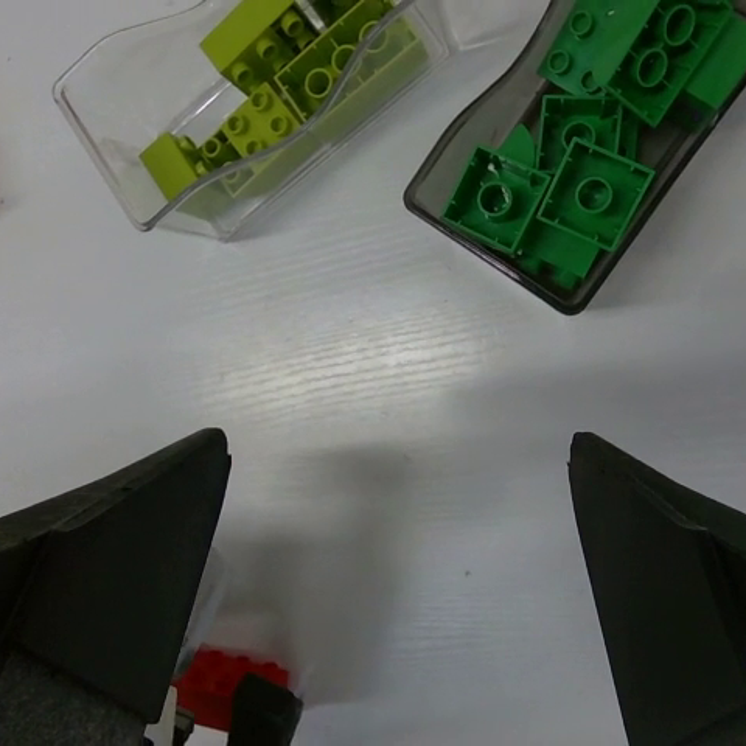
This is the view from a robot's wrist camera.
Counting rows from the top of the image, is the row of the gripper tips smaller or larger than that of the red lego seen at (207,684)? Smaller
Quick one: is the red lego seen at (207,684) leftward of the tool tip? Yes
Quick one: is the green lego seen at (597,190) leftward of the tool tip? No
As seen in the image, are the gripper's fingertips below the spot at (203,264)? Yes
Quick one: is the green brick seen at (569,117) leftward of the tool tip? No
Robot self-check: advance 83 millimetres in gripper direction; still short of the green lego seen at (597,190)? Yes
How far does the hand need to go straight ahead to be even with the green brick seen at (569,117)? About 15.8 centimetres
